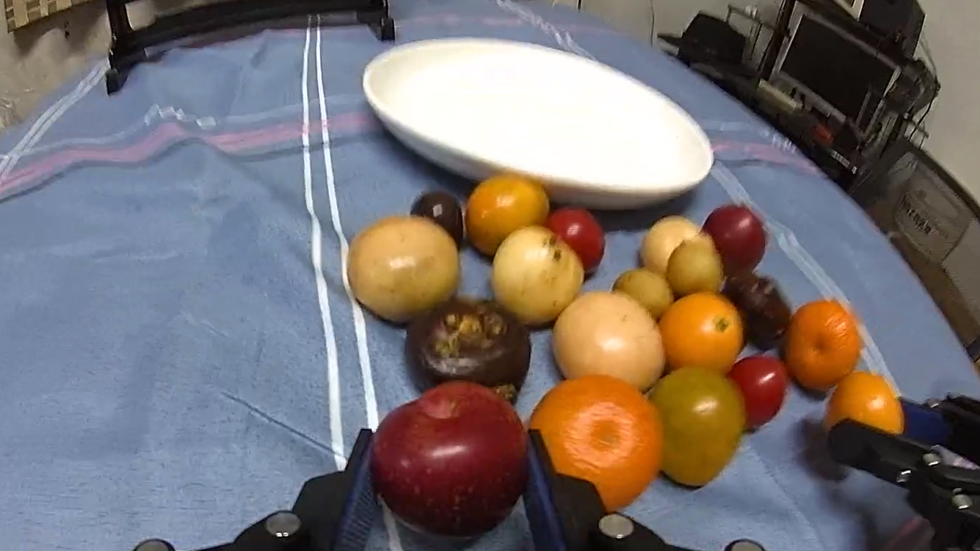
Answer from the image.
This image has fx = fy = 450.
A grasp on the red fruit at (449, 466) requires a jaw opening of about 3.7 centimetres.
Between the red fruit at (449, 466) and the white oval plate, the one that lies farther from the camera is the white oval plate.
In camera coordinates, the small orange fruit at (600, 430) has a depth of 12.2 centimetres.
